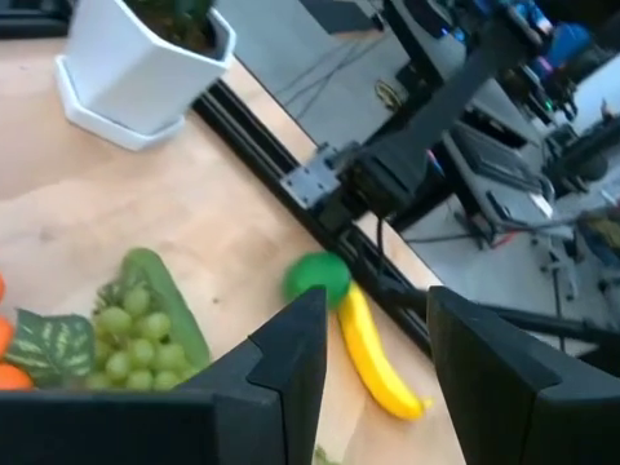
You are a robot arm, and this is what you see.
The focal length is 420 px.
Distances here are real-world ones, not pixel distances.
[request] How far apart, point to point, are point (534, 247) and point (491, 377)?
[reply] ~449.0 centimetres.
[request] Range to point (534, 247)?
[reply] ~398.7 centimetres.
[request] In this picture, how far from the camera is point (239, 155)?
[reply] ~56.8 centimetres.
